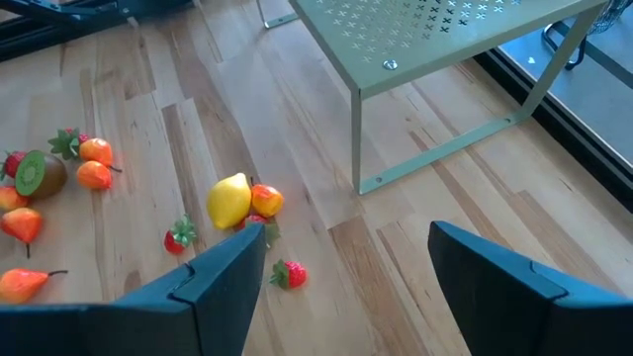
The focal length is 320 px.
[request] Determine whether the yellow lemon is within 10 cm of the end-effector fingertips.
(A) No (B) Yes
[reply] (A)
